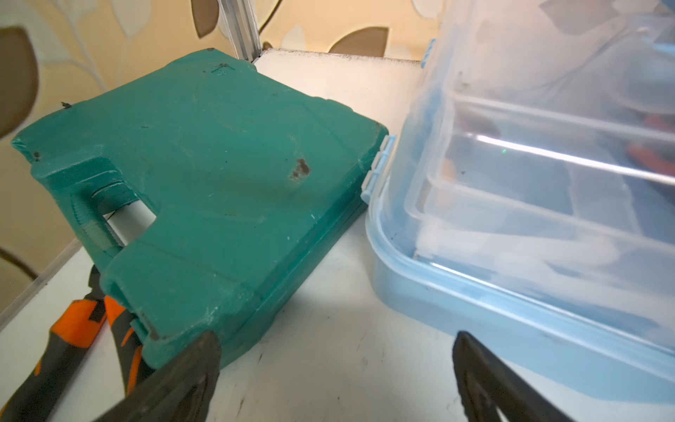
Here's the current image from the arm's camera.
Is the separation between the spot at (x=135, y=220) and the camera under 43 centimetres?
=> Yes
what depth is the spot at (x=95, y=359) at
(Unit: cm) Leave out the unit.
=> 14.3
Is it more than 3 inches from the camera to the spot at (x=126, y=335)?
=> Yes
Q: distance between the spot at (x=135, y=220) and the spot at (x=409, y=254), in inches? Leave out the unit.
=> 8.7
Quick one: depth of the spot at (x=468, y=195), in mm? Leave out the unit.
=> 80
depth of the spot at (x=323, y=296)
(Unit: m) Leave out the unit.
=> 0.161
